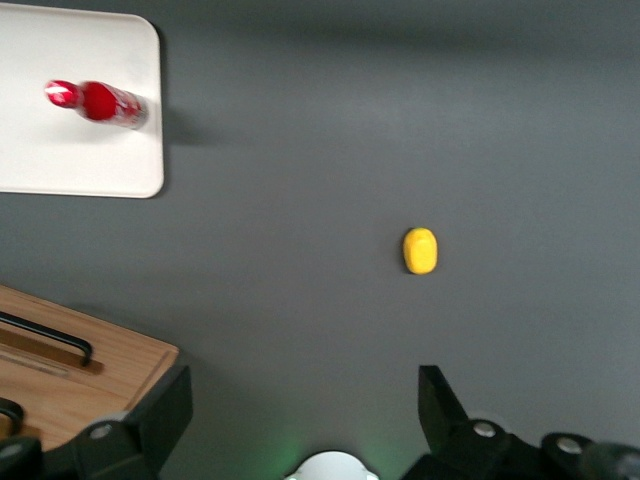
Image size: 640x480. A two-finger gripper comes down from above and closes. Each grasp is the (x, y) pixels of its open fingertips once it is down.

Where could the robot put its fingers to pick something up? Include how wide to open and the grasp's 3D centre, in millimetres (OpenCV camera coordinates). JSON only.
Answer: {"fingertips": [[394, 256], [440, 241]], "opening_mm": 83, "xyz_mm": [159, 15, 658]}

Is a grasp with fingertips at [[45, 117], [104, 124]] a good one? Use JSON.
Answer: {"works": false, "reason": "slips"}

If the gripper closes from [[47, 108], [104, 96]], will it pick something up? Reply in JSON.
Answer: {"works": true}

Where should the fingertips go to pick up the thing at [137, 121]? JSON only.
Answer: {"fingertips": [[61, 61], [96, 126]]}

